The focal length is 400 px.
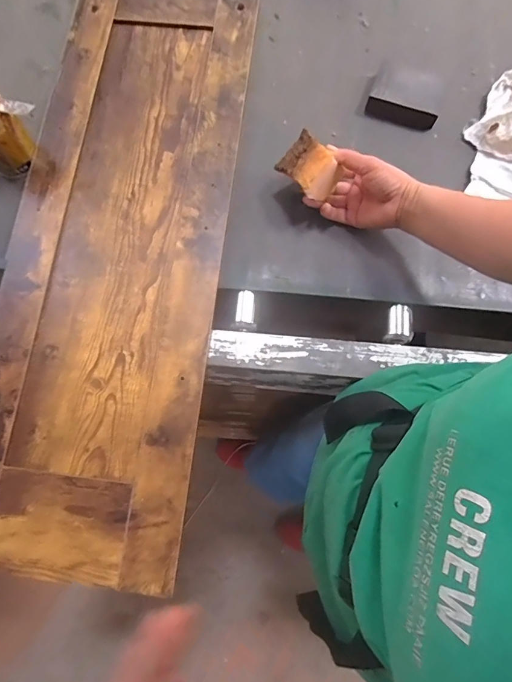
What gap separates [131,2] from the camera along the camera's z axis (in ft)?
2.022

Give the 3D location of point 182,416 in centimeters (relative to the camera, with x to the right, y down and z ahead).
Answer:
(-8.7, 8.9, 46.0)

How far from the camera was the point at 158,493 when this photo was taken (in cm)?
43.9

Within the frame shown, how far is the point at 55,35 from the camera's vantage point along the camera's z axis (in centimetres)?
60.4

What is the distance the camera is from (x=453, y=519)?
0.206 m

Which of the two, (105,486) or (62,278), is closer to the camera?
(105,486)

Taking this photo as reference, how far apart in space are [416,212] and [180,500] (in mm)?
420

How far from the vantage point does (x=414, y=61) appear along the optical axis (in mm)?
596

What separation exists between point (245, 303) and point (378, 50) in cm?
43.2

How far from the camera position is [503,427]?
0.202m

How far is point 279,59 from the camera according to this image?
1.993ft

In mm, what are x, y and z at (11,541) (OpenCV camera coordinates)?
(-266, 218, 417)

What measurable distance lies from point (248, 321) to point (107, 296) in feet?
0.601

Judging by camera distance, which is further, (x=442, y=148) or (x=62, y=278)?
(x=442, y=148)

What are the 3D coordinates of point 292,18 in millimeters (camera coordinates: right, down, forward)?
(54, -489, 627)

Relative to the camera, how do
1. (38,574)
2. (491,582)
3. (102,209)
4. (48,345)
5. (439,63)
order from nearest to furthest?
(491,582), (38,574), (48,345), (102,209), (439,63)

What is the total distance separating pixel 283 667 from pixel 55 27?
1479 mm

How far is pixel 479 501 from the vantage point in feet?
0.654

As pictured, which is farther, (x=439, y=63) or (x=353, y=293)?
(x=439, y=63)

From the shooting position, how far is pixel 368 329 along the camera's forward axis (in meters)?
0.622

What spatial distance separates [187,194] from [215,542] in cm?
96.0

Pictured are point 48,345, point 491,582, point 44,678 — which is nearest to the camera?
point 491,582

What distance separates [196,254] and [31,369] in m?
0.246
